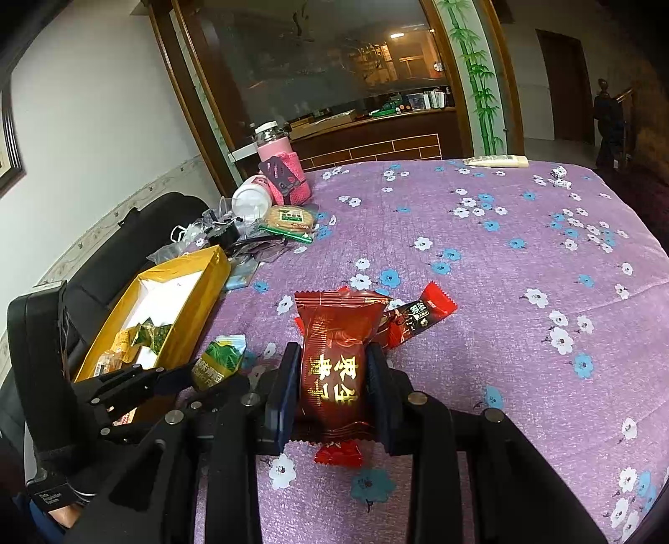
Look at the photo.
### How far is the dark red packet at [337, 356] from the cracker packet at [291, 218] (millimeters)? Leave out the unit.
329

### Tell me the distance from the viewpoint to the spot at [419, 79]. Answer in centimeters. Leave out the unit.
87

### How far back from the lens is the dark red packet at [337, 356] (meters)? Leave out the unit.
0.10

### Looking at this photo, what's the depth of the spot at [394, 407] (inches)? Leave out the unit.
3

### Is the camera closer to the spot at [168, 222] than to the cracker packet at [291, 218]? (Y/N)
N

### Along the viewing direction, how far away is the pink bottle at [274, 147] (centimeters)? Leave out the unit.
45

